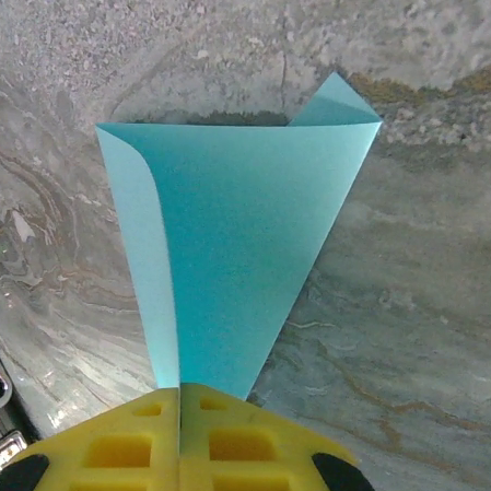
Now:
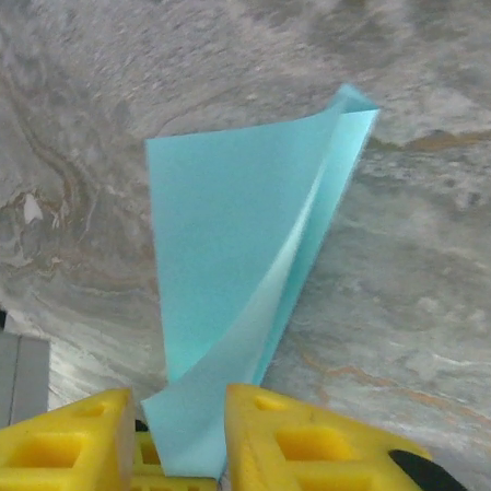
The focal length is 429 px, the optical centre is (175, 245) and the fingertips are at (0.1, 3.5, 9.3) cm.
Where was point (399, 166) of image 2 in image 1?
[448, 123]
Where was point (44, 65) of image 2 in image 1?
out of view
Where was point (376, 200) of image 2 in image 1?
[419, 181]
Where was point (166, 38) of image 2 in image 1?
out of view
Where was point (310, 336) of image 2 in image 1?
[358, 364]
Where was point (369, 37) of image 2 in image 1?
out of view
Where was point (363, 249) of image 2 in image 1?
[411, 253]
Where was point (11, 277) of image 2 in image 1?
[31, 295]
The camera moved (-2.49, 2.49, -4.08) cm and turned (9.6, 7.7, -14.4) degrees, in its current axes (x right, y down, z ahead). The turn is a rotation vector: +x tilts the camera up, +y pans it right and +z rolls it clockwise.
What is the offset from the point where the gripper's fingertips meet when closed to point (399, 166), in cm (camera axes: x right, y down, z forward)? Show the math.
Same point in image 1: (448, 123)
Lens distortion: small
Corrected for the turn = (448, 123) rotated by (-9.6, -7.7, 14.4) degrees = (380, 261)
Disparity in y = 261 - 166 = 95 px
Pixels from centre = 261 - 245 = 16 px
Depth = (focal length × move down - pixels from centre × move ahead) / disparity = (429 × 2.49 - 16 × (-4.08)) / 95 = (1068.21 - (-65.28)) / 95 = 1133.49 / 95 = 11.9 cm
Right of the camera = (x - centre x) × depth / focal length = (399 - 175) × 11.9 / 429 = 6.2 cm
Down from the camera = (y - centre y) × depth / focal length = (166 - 245) × 11.9 / 429 = -2.2 cm
Offset = (right, down, depth) - fingertips = (6.2, -2.2, 11.9) - (0.1, 3.5, 9.3) = (6.1, -5.7, 2.6) cm
If I closed now, would that point be between the fingertips? no
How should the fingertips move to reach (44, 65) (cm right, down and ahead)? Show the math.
Same point in image 1: out of view, so can't triangulate
Depth ≈ 23.1 cm
Right of the camera = (x - centre x) × depth / focal length = (44 - 175) × 23.1 / 429 = -7.1 cm
Down from the camera = (y - centre y) × depth / focal length = (65 - 245) × 23.1 / 429 = -9.7 cm
Offset = (right, down, depth) - fingertips = (-7.1, -9.7, 23.1) - (0.1, 3.5, 9.3) = (-7.2, -13.2, 13.8) cm
If I closed now, would that point be between the fingertips? no
